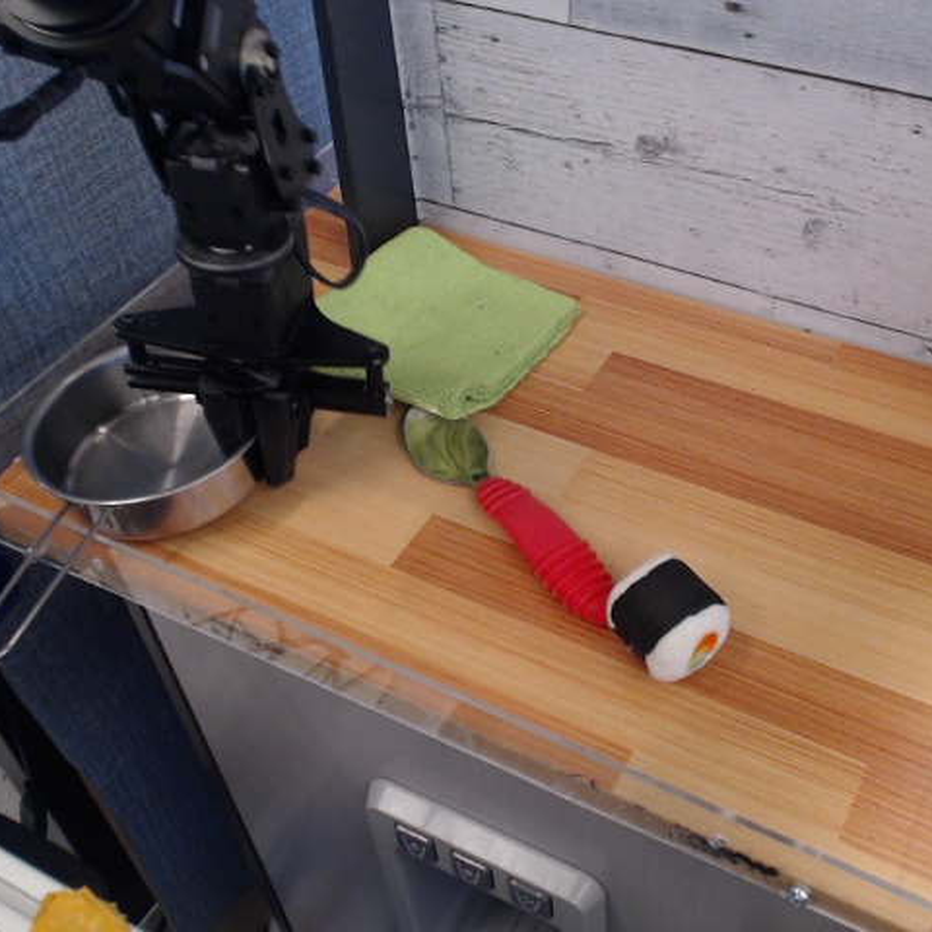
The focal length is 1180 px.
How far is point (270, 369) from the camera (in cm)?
45.5
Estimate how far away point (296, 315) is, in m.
0.448
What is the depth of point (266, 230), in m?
0.404
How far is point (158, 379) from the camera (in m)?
0.455
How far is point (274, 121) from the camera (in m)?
0.375
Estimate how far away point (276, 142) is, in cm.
38.0
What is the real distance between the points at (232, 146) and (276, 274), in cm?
5.0
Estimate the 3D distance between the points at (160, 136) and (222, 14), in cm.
6.9
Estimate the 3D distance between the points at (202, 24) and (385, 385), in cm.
15.9
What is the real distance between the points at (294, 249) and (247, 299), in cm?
3.2
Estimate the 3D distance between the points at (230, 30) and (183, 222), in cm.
7.9
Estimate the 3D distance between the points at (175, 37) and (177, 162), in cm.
6.6
